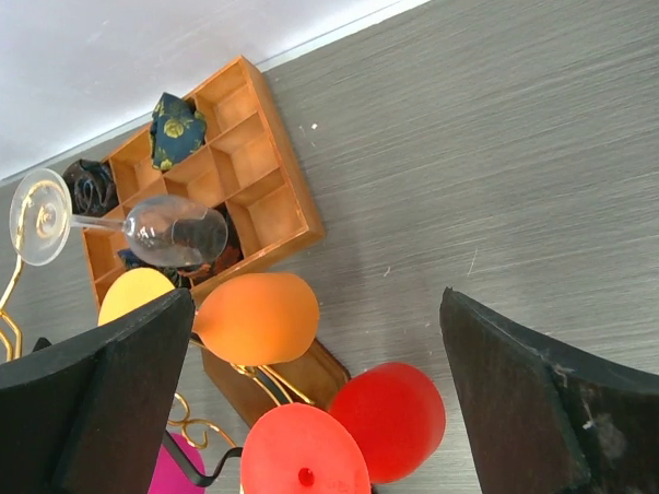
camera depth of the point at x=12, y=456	6.3 cm
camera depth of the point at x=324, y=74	55.6 cm
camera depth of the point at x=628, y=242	39.8 cm
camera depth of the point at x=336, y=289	50.9 cm
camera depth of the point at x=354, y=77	53.7 cm
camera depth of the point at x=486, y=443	11.0 cm
